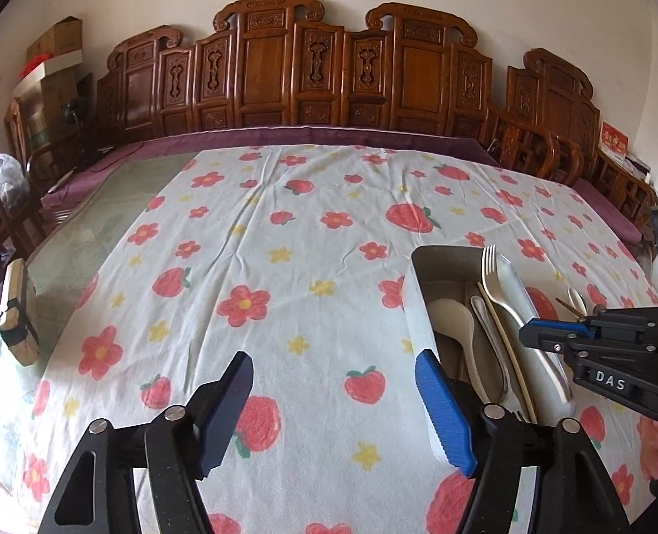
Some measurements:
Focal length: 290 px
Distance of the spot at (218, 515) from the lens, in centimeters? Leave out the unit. 14.0
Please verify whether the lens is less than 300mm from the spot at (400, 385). yes
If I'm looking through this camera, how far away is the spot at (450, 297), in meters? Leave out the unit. 0.303
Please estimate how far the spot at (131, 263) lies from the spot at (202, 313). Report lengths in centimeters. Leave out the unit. 16.4
